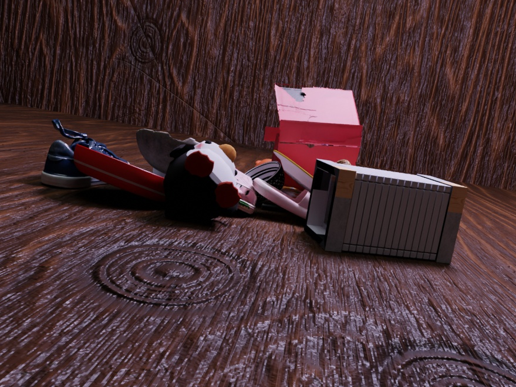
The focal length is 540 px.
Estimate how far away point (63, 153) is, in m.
1.13
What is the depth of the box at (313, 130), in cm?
134.1
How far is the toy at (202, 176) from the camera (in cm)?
102.0
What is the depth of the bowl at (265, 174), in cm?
126.9
